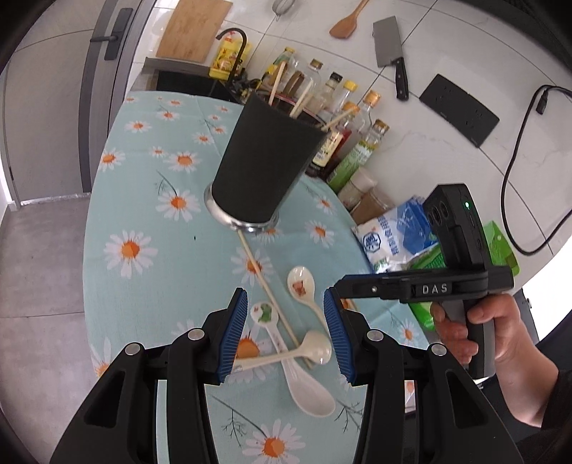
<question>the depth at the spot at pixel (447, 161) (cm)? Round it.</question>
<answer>34 cm</answer>
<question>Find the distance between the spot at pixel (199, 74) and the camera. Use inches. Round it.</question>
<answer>31 in</answer>
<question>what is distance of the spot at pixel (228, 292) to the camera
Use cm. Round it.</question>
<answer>23 cm</answer>
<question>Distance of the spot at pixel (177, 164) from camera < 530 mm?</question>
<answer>Yes</answer>
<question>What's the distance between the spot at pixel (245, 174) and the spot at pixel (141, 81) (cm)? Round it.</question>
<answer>70 cm</answer>
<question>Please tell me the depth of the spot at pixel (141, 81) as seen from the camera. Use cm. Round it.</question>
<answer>49 cm</answer>
